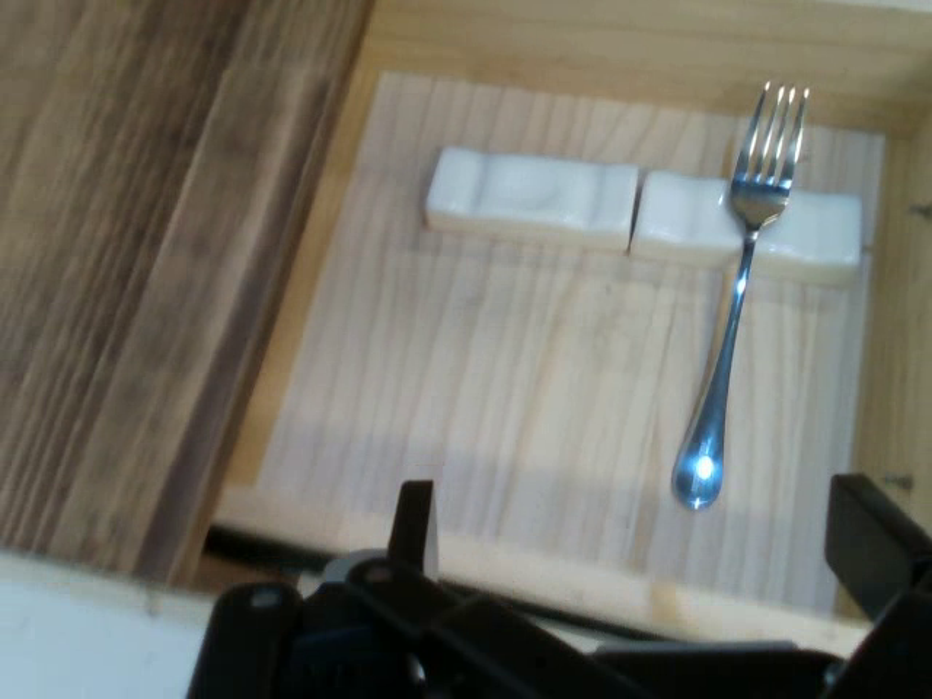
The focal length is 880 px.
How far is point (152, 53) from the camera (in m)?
0.39
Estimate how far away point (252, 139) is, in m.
0.37
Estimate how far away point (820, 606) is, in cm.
38.6
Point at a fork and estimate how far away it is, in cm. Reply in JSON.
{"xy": [762, 181], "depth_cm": 42.9}
